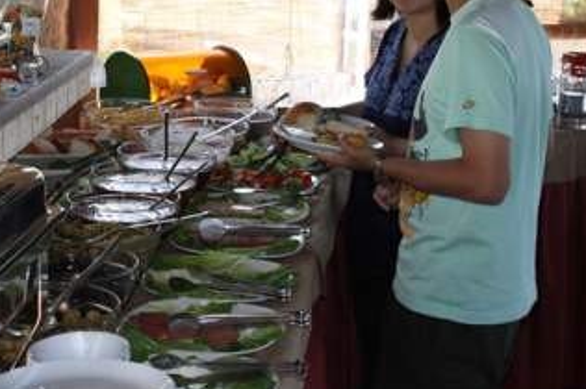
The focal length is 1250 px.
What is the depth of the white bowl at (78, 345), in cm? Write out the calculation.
Edges: (27, 350), (130, 347)
True size parallel to the image plane ~ 10.2 cm
Size in pixels = sqrt((130 - 27)**2 + (350 - 347)**2) = 103 px
Distance from the camera = focal length * true size / size in pixels = 1250 * 10.2 / 103 = 123.8 cm
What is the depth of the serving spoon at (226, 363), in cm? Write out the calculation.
Edges: (147, 362), (304, 368)
True size parallel to the image plane ~ 17.0 cm
Size in pixels = sqrt((304 - 147)**2 + (368 - 362)**2) = 157 px
Distance from the camera = focal length * true size / size in pixels = 1250 * 17.0 / 157 = 135.4 cm
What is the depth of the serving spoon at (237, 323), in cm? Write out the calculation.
Edges: (166, 325), (306, 323)
True size parallel to the image plane ~ 16.8 cm
Size in pixels = sqrt((306 - 166)**2 + (325 - 323)**2) = 140 px
Distance from the camera = focal length * true size / size in pixels = 1250 * 16.8 / 140 = 150.0 cm
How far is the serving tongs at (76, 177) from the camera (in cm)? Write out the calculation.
Edges: (50, 201), (115, 144)
True size parallel to the image plane ~ 14.8 cm
Size in pixels = sqrt((115 - 50)**2 + (201 - 144)**2) = 86 px
Distance from the camera = focal length * true size / size in pixels = 1250 * 14.8 / 86 = 215.1 cm
